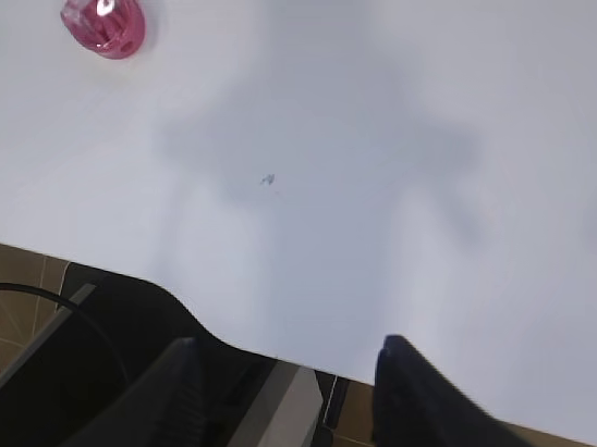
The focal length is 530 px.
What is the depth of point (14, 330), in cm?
116.0
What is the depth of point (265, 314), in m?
0.300
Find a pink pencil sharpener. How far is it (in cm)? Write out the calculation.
Location: (108, 27)
Endpoints: (68, 29), (144, 29)
Apparent size = 144 - 68 = 76 px
Actual size ≈ 3.9 cm
Distance = focal length * actual size / apparent size = 530 * 3.9 / 76 = 27.2 cm
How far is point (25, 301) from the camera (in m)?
1.145
